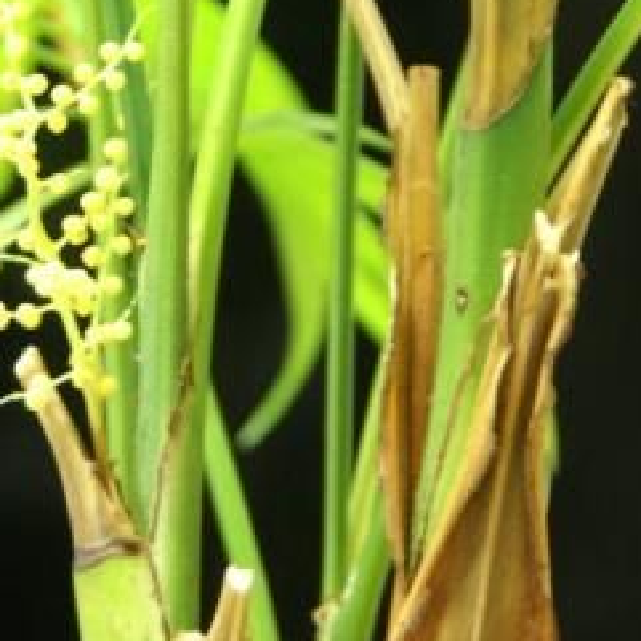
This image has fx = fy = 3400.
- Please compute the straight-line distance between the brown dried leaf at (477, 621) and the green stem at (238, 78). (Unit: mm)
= 127
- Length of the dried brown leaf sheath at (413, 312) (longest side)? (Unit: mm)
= 109
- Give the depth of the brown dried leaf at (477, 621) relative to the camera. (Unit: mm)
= 664
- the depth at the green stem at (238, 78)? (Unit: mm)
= 718
